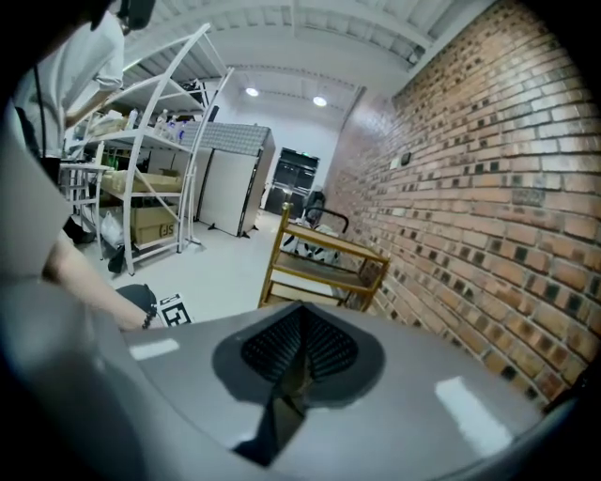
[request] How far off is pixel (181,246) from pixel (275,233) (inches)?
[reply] 79.0 in
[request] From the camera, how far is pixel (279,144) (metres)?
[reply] 4.729 m
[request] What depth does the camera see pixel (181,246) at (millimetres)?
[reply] 1238 mm
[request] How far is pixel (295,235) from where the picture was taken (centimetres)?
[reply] 70.4 cm
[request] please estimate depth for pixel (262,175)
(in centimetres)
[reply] 226.6 cm
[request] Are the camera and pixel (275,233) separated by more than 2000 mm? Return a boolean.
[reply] true
